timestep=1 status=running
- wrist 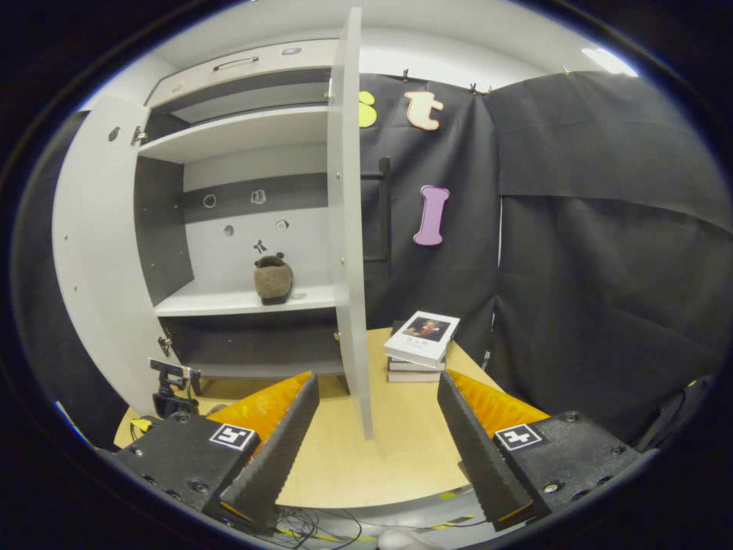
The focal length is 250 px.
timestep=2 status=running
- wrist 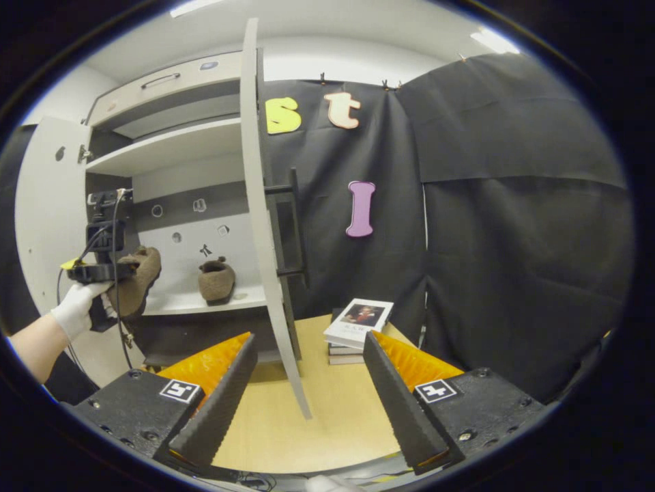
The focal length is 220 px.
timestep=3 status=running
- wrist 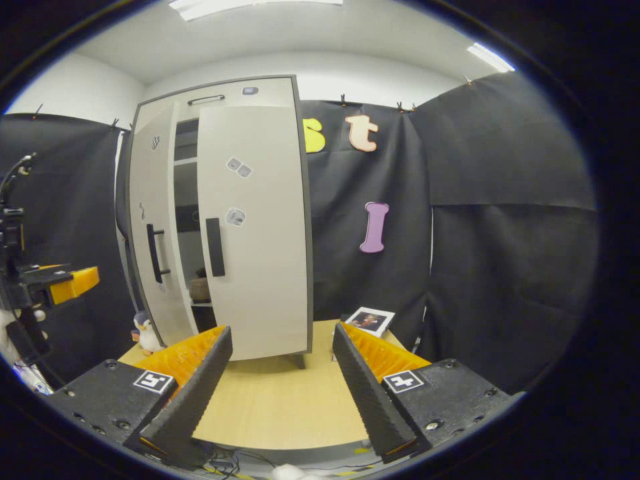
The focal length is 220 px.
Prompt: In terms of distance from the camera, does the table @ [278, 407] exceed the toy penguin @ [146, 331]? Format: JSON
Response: {"result": false}

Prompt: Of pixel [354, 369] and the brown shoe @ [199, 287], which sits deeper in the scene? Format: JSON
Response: {"result": "brown shoe @ [199, 287]"}

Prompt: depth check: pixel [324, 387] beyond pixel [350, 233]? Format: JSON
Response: {"result": false}

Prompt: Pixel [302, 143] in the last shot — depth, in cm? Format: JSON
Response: {"result_cm": 49.6}

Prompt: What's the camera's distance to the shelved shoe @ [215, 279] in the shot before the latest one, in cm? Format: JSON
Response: {"result_cm": 41.6}

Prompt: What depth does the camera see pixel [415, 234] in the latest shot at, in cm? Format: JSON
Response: {"result_cm": 117.7}

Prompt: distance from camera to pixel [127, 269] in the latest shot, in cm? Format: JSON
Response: {"result_cm": 89.5}

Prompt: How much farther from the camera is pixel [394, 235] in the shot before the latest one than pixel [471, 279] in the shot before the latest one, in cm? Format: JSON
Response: {"result_cm": 23.4}

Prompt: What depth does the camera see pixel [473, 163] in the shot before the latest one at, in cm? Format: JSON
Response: {"result_cm": 73.4}

